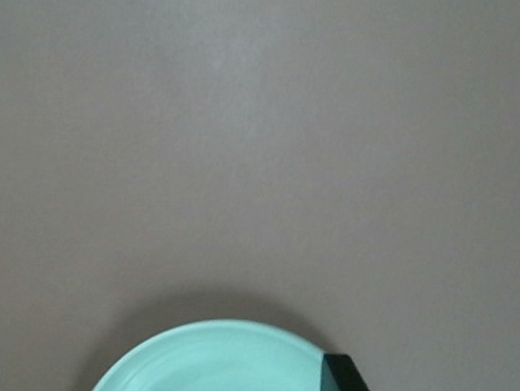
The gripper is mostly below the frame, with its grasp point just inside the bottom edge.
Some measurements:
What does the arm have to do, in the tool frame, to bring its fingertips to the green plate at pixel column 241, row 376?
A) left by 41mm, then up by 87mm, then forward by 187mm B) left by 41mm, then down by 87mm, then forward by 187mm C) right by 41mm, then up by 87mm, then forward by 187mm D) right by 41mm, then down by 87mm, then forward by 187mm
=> D)
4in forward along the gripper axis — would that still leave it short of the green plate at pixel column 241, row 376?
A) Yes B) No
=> A)
